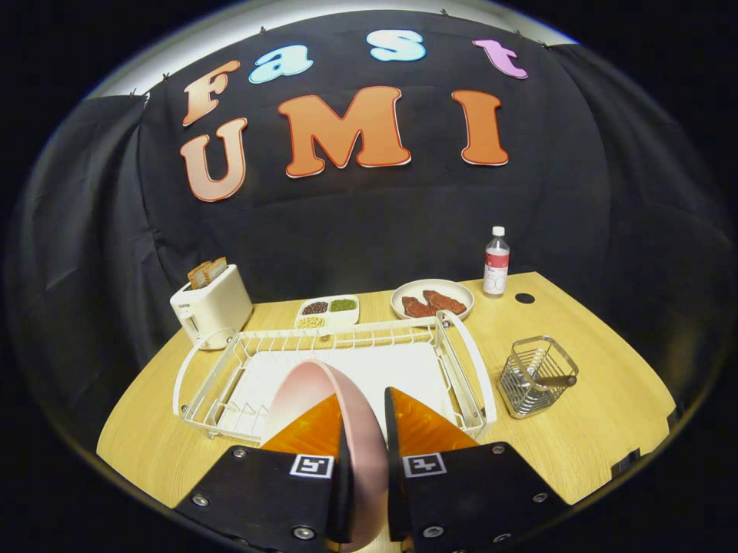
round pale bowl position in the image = (431,297)
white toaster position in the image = (211,307)
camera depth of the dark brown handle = 217 millimetres
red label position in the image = (496,262)
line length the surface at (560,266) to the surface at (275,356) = 916 millimetres
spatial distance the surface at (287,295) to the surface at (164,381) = 521 millimetres
